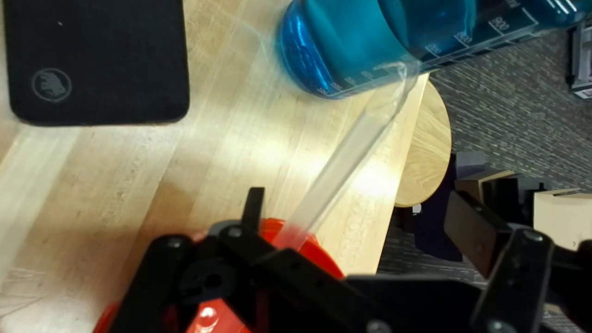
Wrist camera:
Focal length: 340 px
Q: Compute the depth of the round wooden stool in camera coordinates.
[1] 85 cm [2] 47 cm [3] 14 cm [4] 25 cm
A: 1
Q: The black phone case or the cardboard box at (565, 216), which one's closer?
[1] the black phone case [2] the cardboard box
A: 1
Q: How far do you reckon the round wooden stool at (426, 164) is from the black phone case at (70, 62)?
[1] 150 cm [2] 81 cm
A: 2
